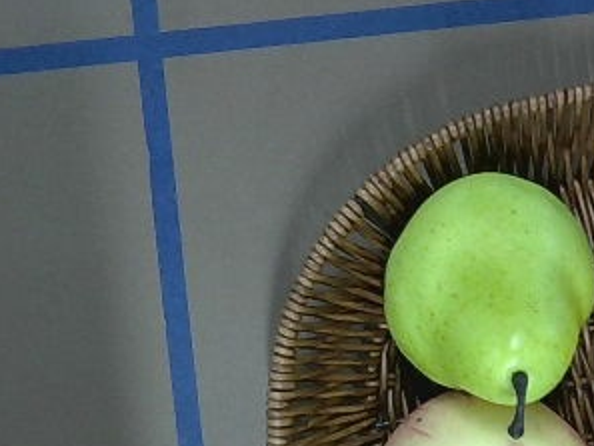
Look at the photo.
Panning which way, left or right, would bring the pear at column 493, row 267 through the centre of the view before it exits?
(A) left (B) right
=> (B) right
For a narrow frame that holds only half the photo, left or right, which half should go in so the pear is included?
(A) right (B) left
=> (A) right
